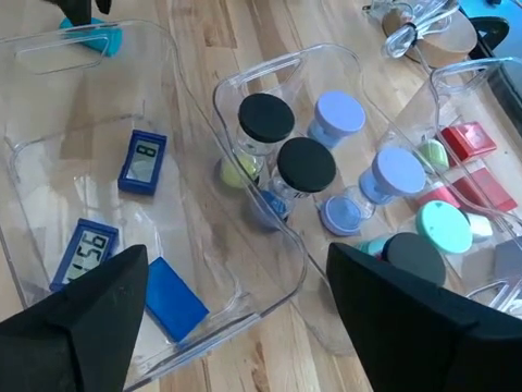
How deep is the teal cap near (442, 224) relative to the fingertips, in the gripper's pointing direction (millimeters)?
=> 149 millimetres
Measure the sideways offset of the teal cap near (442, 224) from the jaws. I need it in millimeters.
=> right: 167 millimetres
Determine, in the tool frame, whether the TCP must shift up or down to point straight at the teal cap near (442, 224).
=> down
